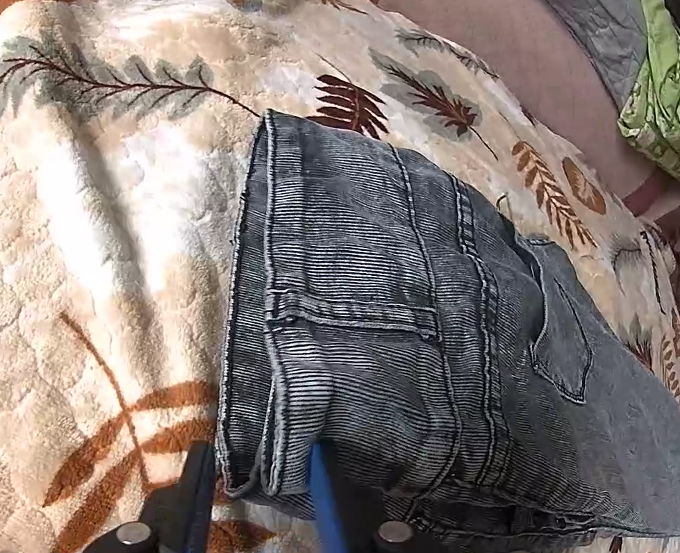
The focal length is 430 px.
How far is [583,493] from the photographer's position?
0.175 m

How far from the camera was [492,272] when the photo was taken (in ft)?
0.653

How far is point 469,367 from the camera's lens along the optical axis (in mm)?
160

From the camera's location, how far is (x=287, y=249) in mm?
159

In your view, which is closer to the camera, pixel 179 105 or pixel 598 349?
pixel 179 105

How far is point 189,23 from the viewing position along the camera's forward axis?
0.238m

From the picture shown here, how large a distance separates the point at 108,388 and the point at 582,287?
14.82 inches

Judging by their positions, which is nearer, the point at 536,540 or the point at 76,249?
the point at 76,249

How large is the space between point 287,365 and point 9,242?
4.71 inches

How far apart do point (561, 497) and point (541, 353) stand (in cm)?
8.0

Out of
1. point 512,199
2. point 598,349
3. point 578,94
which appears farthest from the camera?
point 578,94

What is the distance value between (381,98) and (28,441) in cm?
34.1

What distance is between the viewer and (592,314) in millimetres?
343

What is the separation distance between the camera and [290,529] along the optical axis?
142 mm

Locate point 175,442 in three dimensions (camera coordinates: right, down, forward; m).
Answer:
(-0.055, 0.055, 0.128)

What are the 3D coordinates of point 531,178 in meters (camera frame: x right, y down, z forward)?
(0.221, -0.116, 0.448)

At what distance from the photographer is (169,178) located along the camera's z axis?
0.184m

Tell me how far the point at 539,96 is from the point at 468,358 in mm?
656

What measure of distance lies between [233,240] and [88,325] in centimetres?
7.5

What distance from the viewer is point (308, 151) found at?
0.624ft

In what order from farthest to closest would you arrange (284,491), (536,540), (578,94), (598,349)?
(578,94), (598,349), (536,540), (284,491)

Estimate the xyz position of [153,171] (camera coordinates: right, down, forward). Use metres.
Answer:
(-0.085, -0.052, 0.182)

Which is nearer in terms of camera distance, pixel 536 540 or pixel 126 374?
pixel 126 374
